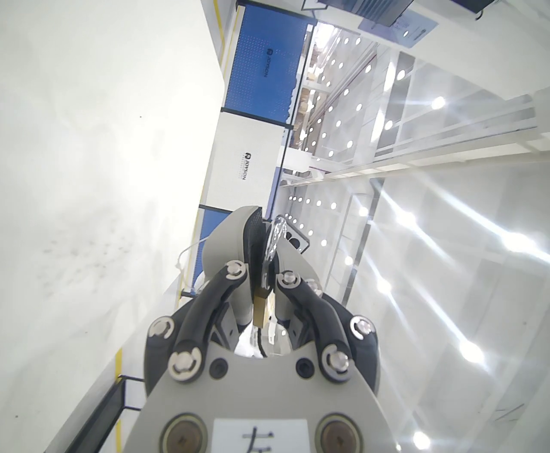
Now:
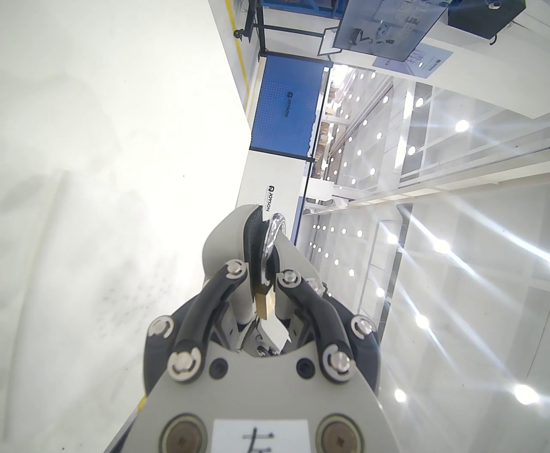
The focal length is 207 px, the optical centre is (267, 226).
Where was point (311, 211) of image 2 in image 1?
[288, 182]
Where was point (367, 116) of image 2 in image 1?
[349, 85]
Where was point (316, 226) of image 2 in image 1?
[292, 198]
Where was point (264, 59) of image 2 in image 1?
[242, 8]
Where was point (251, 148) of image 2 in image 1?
[225, 109]
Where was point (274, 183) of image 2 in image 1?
[250, 151]
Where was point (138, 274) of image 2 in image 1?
[87, 227]
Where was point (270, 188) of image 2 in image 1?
[247, 155]
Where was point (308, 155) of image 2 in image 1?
[287, 122]
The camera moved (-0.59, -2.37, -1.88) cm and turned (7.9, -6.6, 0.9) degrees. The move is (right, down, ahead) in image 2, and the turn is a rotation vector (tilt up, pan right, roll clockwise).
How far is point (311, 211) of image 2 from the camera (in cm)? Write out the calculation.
Match in image 1: (288, 182)
Lens distortion: small
Without the rotation = (288, 182) rotated by (-7.9, 6.6, -0.9) degrees = (311, 210)
Parallax in y = 210 - 211 = -1 px, too small to triangulate
Depth ≈ 710.7 cm
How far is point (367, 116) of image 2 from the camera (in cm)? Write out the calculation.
Match in image 1: (349, 85)
Lens distortion: small
Without the rotation = (349, 85) rotated by (-7.9, 6.6, -0.9) degrees = (368, 116)
Parallax in x = 368 - 367 = 1 px, too small to triangulate
Depth ≈ 543.1 cm
